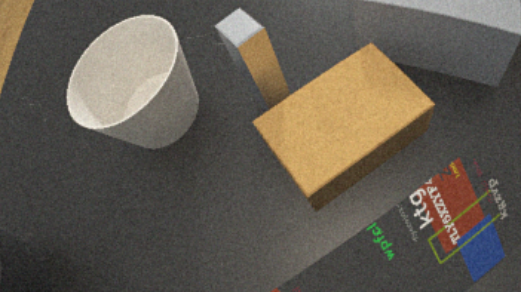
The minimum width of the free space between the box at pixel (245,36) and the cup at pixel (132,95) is 0.026 m.
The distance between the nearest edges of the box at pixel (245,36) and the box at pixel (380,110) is 0.009 m.
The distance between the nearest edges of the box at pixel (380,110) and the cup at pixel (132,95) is 0.043 m.
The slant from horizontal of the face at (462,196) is 37 degrees.
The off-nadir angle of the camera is 29 degrees.
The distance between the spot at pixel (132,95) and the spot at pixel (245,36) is 0.118 m.
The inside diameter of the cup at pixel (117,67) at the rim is 0.069 m.
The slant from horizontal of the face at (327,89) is 0 degrees.
